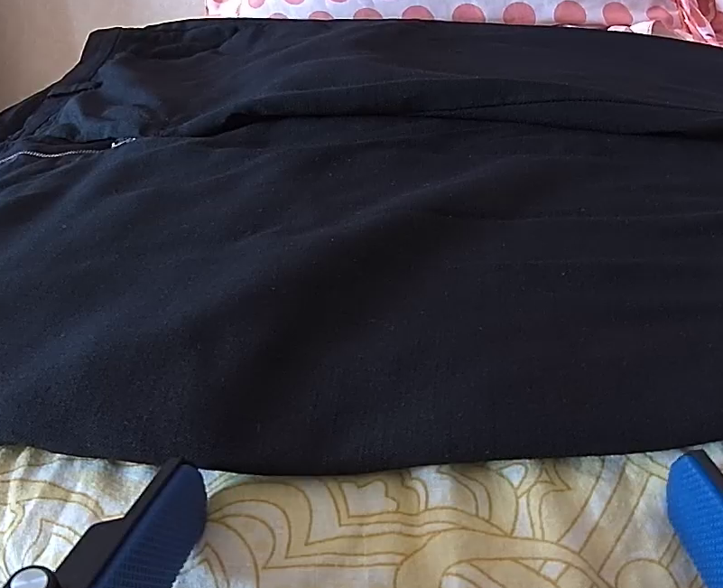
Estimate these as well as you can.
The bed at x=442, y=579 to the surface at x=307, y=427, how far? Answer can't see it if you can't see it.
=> 4.4 cm
